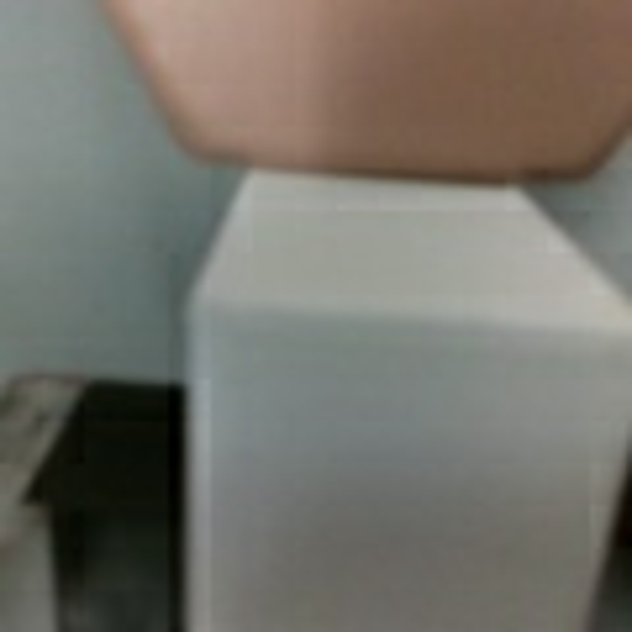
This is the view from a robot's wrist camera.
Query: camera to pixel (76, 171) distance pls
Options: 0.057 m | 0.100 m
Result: 0.100 m
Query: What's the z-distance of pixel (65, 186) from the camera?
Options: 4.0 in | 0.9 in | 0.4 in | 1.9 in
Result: 4.0 in
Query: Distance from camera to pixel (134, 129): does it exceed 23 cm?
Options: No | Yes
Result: No
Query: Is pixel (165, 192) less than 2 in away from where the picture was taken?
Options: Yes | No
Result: No
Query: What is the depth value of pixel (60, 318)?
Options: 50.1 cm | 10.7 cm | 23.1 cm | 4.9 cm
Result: 10.7 cm
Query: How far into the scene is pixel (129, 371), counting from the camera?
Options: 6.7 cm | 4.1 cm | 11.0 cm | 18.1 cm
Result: 11.0 cm
